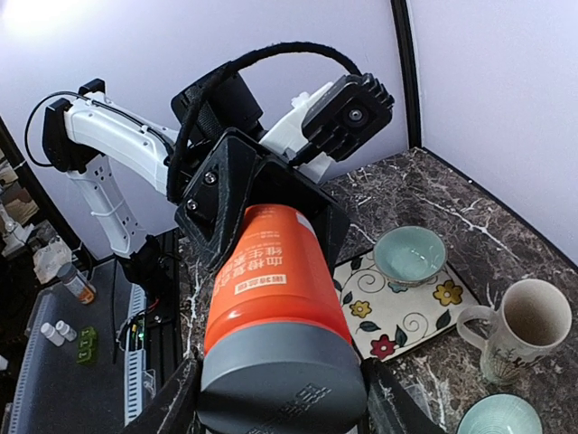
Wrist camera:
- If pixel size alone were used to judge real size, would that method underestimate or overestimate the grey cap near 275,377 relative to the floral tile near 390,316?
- Overestimate
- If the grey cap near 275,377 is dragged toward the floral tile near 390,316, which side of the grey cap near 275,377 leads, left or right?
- Right
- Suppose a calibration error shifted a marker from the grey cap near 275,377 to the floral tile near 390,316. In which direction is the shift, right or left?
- Right
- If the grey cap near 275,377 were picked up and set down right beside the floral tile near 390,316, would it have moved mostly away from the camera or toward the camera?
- Away from the camera
